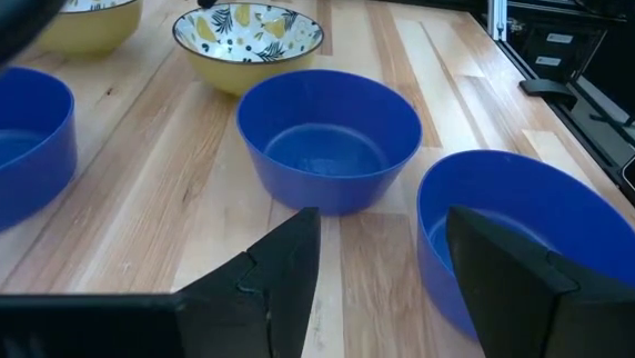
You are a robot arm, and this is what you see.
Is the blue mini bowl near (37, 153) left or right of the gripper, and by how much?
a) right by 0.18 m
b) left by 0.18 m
b
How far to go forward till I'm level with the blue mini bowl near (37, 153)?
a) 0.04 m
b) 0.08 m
b
